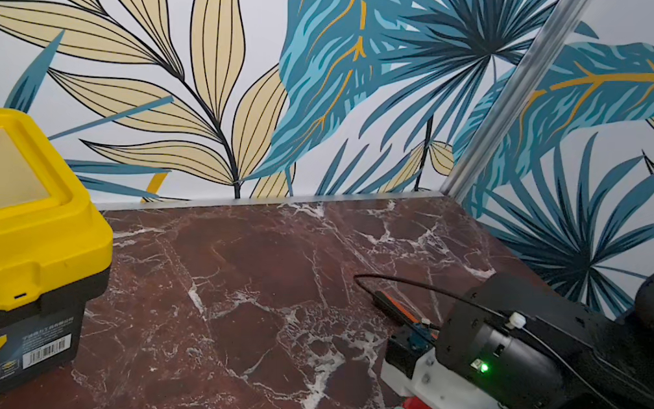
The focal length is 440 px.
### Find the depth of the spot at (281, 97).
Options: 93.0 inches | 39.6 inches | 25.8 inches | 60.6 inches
25.8 inches

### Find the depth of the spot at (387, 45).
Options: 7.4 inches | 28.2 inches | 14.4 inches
28.2 inches

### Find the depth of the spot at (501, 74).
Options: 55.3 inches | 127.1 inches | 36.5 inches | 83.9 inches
36.5 inches

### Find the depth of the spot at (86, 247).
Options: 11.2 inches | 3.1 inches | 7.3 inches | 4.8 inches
11.2 inches

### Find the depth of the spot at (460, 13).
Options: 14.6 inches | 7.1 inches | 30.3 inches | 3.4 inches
30.3 inches

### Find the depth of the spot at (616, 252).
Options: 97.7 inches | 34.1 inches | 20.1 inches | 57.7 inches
34.1 inches

